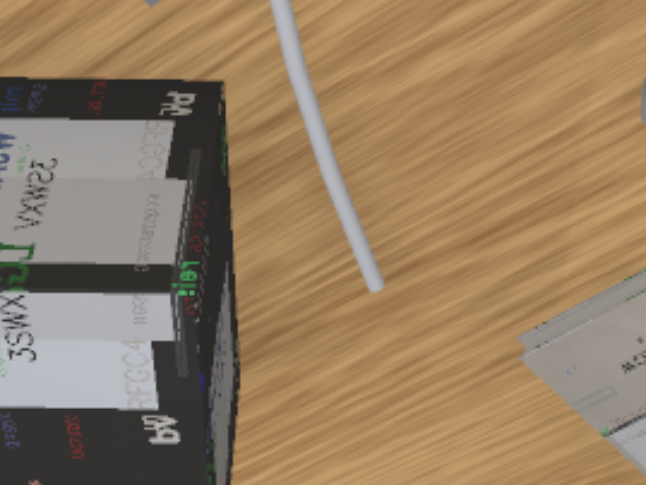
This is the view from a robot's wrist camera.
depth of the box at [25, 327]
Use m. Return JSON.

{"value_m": 0.366}

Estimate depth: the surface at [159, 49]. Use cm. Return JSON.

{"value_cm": 41.9}

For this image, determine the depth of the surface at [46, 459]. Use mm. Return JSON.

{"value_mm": 401}

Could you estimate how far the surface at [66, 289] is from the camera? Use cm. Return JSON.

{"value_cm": 35.8}

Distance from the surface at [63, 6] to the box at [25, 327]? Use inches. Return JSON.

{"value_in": 3.9}

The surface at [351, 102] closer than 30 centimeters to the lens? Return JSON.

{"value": false}

